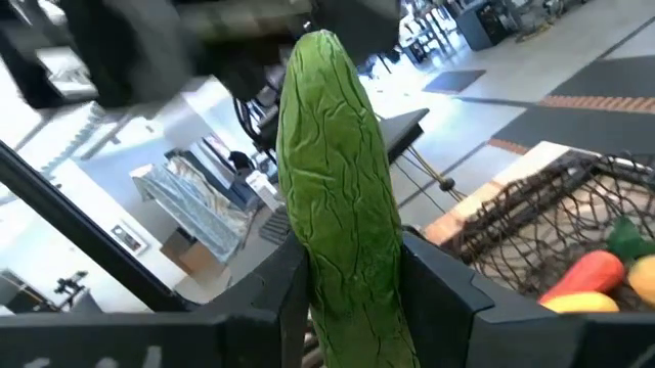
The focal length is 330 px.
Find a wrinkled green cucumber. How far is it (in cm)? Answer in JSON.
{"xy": [343, 175], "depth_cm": 8.5}
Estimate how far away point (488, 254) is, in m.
0.575
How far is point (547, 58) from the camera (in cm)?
301.0
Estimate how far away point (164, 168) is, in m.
4.699
